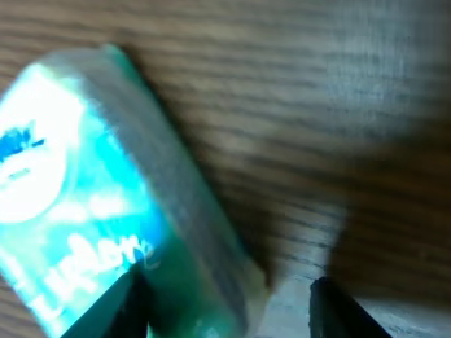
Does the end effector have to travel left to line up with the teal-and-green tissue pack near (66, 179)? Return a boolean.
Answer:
true
